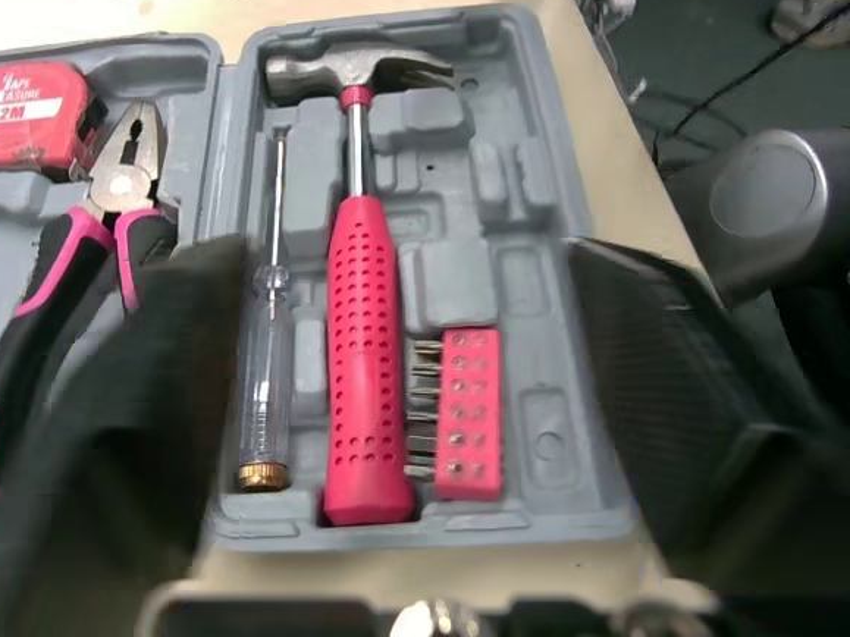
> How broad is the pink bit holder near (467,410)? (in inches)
0.6 inches
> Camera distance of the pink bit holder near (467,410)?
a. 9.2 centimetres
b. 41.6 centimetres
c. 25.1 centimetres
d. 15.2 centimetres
d.
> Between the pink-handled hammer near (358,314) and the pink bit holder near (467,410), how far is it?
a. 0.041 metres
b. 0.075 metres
a.
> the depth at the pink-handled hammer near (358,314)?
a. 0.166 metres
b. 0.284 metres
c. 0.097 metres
a.
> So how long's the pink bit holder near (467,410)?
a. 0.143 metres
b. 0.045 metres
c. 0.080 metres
b.
